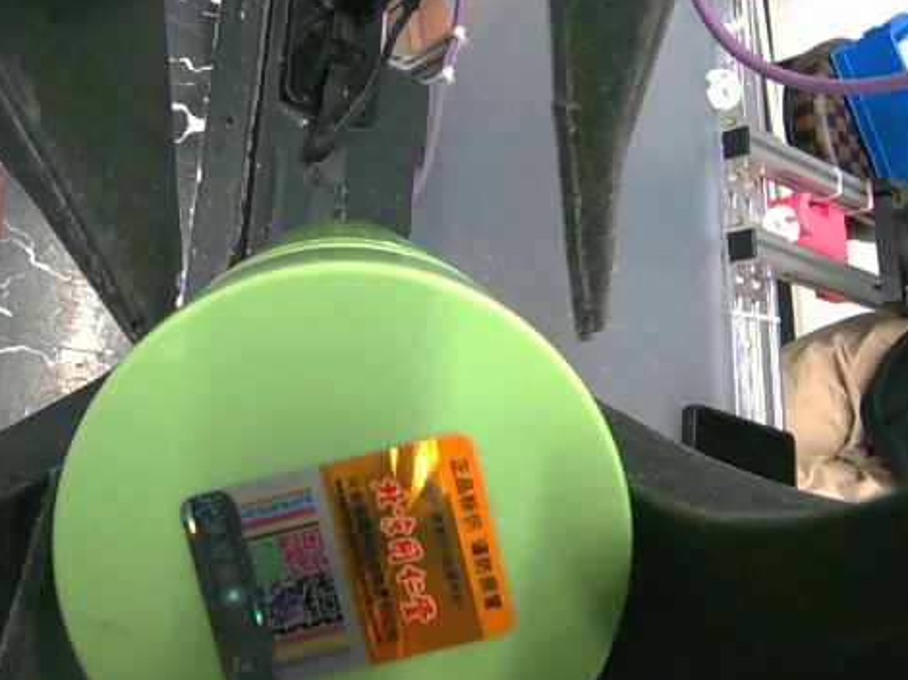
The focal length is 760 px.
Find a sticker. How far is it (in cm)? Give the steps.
Pixel: (358, 563)
Endpoints: (203, 600), (494, 530)
Size in pixels = √((494 − 203)² + (600 − 530)²) = 299 px
Actual size ≈ 2.5 cm
Distance = focal length × actual size ÷ size in pixels = 760 × 2.5 ÷ 299 = 6.4 cm
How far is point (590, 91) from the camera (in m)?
0.096
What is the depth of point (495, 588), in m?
0.063
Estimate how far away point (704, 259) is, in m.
0.714
